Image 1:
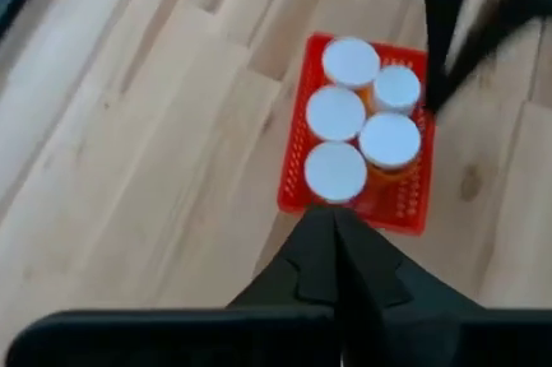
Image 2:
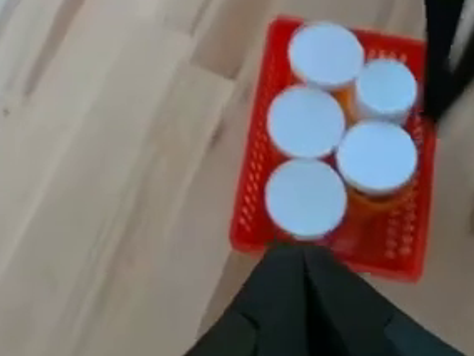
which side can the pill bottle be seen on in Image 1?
Right.
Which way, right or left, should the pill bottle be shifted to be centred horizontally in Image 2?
Left.
